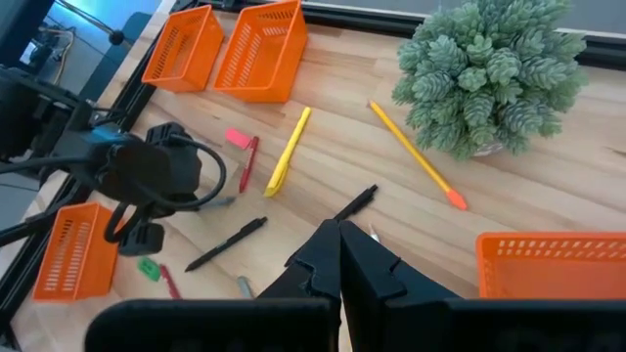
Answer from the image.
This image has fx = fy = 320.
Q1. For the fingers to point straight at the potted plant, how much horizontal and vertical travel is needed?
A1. 4.6 in to the right and 1.7 in up.

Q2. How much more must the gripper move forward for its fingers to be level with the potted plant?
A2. 5.3 in.

